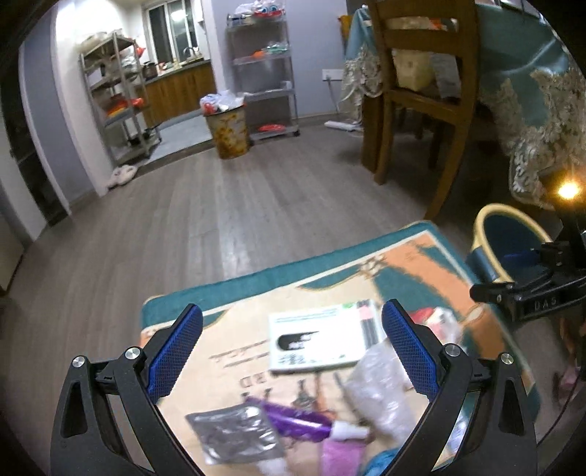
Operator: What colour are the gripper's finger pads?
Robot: Blue
Operator: i need the depth for the purple wrapper at pixel (x=293, y=420)
No need to be exact.
Robot: 17 cm
Operator: Depth reading at the spot at pixel (x=444, y=147)? No need to be exact.
Robot: 115 cm
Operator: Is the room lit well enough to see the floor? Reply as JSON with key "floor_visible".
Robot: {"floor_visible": true}
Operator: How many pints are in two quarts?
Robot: Four pints
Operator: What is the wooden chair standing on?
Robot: The grey floor
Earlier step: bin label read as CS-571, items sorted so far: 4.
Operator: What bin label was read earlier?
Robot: The bin label was read as CS-571.
Operator: Tell me how far into the scene the white printed card packet at pixel (x=314, y=344) sits, measured from the camera. No need to be exact.
Robot: 23 cm
